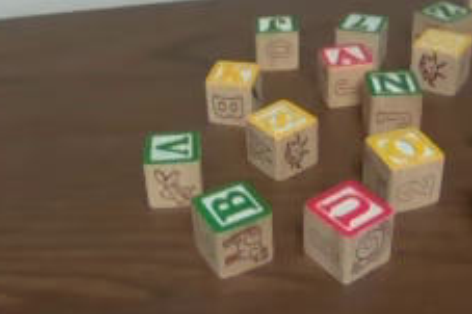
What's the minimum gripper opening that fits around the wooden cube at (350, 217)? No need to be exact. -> 4 cm
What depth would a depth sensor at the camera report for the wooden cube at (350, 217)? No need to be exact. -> 31 cm
